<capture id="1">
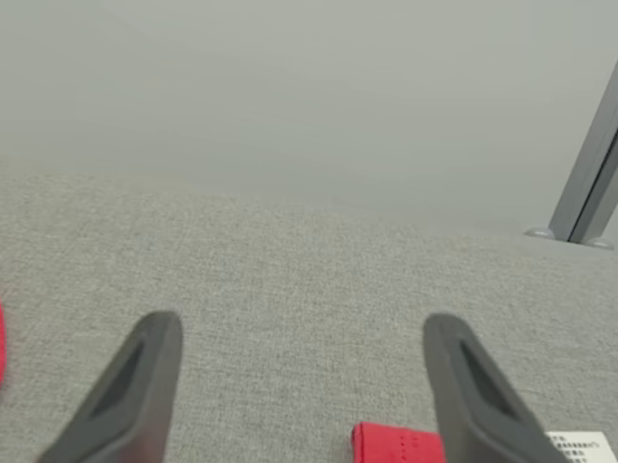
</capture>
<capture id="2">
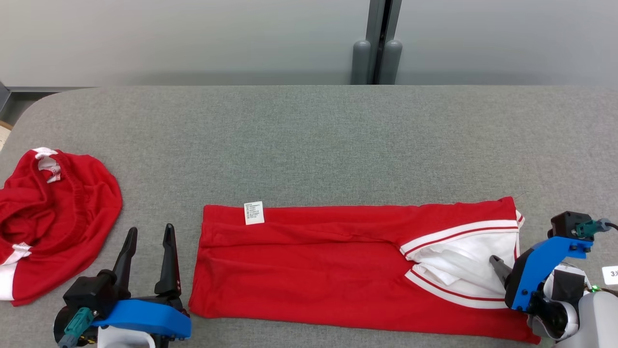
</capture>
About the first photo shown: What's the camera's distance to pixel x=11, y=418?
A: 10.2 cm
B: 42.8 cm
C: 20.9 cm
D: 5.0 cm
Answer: C: 20.9 cm
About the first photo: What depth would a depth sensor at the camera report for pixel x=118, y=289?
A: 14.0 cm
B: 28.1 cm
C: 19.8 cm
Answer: B: 28.1 cm
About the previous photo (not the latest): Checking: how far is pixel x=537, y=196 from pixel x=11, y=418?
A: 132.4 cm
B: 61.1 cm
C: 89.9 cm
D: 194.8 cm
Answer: B: 61.1 cm
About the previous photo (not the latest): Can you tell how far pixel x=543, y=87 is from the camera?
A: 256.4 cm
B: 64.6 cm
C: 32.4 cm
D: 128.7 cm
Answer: B: 64.6 cm
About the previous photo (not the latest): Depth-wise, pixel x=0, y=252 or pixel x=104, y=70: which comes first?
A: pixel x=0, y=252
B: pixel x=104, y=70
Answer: A: pixel x=0, y=252
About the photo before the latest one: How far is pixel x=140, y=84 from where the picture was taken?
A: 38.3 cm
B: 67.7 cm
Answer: B: 67.7 cm
